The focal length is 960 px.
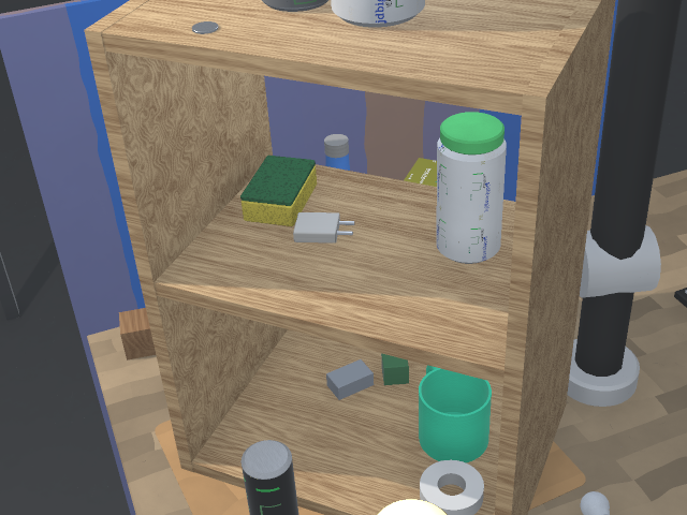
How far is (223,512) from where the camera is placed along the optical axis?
111.5cm

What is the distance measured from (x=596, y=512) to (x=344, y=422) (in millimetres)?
318

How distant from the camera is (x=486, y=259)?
0.986 metres

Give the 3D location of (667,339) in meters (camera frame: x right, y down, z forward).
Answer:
(0.441, 0.112, 1.315)

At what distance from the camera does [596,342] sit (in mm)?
1185

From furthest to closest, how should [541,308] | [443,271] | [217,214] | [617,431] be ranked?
[617,431], [217,214], [443,271], [541,308]

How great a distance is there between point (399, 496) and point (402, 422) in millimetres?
115

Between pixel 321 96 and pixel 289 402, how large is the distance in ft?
2.017

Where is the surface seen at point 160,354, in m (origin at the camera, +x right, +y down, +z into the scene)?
(-0.201, 0.107, 1.058)

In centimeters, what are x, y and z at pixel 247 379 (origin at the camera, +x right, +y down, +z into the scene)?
(-12.5, 15.8, 125.4)

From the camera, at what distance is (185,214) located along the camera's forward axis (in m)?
1.024

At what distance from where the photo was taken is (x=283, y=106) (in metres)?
1.620

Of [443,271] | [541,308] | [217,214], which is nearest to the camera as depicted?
[541,308]

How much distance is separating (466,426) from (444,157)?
338 mm

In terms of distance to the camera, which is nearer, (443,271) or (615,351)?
(443,271)

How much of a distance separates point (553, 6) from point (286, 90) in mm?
828

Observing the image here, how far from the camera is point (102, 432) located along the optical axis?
2364 mm

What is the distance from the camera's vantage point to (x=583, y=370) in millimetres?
1223

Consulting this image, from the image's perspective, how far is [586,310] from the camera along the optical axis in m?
1.173

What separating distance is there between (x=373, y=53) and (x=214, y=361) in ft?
1.682

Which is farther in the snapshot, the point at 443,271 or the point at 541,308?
the point at 443,271

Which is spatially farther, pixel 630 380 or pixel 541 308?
pixel 630 380

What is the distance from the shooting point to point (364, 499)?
1.098m
